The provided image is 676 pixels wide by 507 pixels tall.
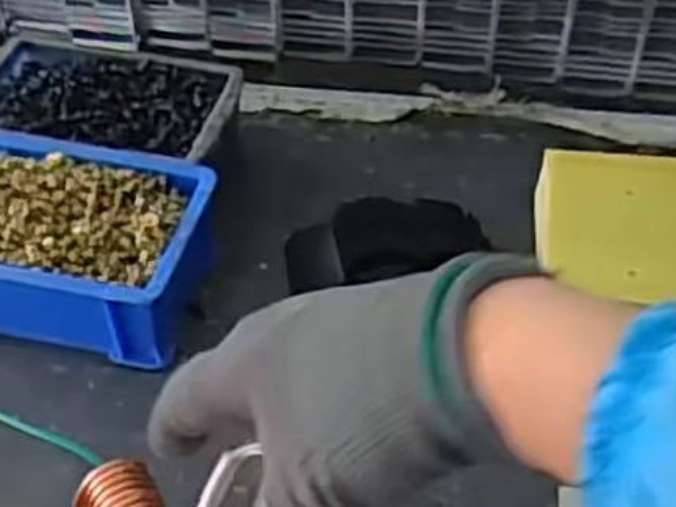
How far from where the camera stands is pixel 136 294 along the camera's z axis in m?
0.470

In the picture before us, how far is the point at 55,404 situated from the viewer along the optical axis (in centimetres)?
48.9

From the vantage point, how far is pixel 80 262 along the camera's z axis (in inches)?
19.22

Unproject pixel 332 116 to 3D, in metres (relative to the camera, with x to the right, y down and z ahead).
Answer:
(-0.003, -0.091, 0.675)

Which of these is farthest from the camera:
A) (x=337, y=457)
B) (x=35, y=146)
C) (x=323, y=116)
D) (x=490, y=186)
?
(x=323, y=116)

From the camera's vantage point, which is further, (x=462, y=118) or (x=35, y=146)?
(x=462, y=118)

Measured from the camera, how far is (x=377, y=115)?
67.5 centimetres

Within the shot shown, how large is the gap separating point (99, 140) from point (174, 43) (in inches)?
7.64

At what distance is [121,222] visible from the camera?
19.87 inches

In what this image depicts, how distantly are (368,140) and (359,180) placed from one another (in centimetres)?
4.1

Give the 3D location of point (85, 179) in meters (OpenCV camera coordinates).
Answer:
(-0.131, -0.038, 0.527)

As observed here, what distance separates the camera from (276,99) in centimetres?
68.6

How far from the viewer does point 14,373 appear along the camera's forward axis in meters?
0.504

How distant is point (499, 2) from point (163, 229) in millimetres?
308

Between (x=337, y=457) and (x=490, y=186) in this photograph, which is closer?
(x=337, y=457)

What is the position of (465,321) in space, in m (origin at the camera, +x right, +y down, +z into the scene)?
(0.033, 0.018, 0.258)

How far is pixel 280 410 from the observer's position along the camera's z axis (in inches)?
11.45

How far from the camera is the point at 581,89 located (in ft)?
2.336

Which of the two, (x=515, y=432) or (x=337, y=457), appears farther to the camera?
(x=337, y=457)

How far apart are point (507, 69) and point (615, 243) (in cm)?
24.7

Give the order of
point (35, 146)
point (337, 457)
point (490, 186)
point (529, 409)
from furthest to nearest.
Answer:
point (490, 186) > point (35, 146) > point (337, 457) > point (529, 409)

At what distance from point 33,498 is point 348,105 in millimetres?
344

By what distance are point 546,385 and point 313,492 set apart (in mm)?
85
